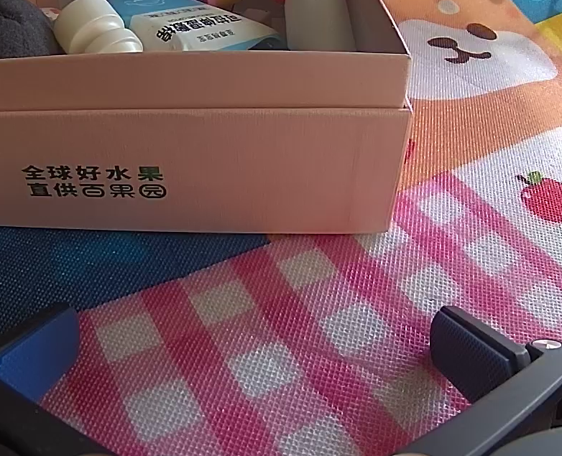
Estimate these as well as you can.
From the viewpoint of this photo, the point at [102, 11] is 7.3 in away.
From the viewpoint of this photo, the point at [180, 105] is 5.9 in away.
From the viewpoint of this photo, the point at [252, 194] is 6.8 in away.
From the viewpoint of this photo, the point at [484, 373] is 4.4 in away.
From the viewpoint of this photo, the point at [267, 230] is 7.2 in away.
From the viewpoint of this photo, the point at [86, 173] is 6.4 in away.
